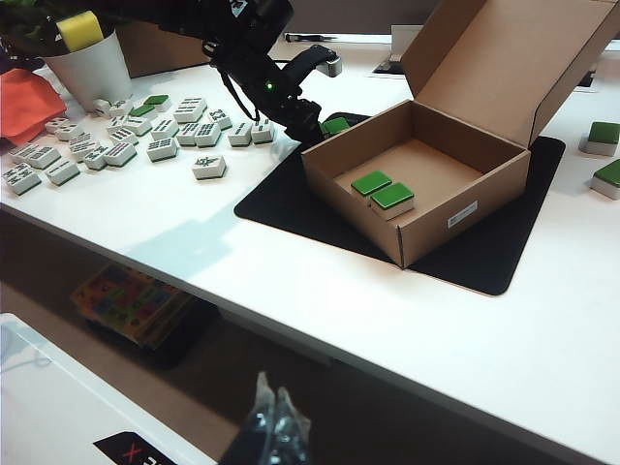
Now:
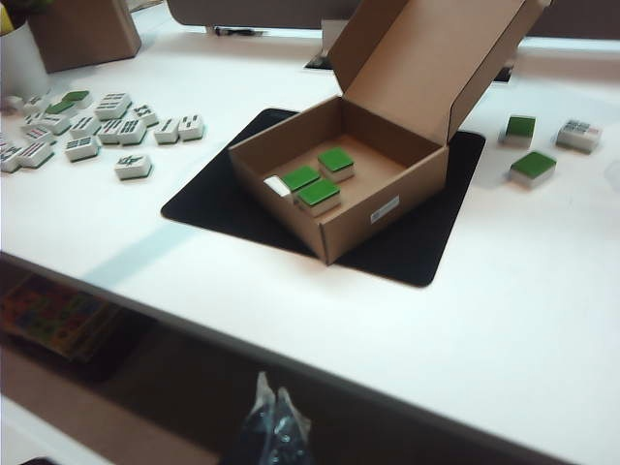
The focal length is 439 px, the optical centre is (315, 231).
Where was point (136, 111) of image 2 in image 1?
[211, 115]
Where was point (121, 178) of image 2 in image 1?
[198, 178]
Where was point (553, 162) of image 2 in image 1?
out of view
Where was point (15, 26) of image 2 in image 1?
[104, 35]
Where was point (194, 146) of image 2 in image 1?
[265, 149]
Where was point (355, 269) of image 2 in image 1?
[430, 275]
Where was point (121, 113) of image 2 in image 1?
[198, 117]
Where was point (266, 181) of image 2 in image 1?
[339, 184]
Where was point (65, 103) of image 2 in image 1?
[146, 106]
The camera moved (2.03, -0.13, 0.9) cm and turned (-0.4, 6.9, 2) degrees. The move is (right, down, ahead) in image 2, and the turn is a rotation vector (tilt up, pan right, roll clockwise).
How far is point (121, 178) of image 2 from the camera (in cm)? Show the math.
Same point in image 1: (198, 178)
Lens distortion: small
Without the rotation = (198, 178) rotated by (0.4, -6.9, -2) degrees = (137, 178)
Disparity in x = 137 - 121 = 16 px
Pixels from centre = 137 - 315 = -178 px
Depth = (focal length * move right - pixels from centre * move ahead) / disparity = (439 * 2.03 - (-178) * 0.9) / 16 = (891.17 - (-160.2)) / 16 = 1051.37 / 16 = 65.7 cm
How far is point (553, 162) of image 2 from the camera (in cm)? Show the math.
Same point in image 1: out of view, so can't triangulate
Depth by eye ~ 52.5 cm
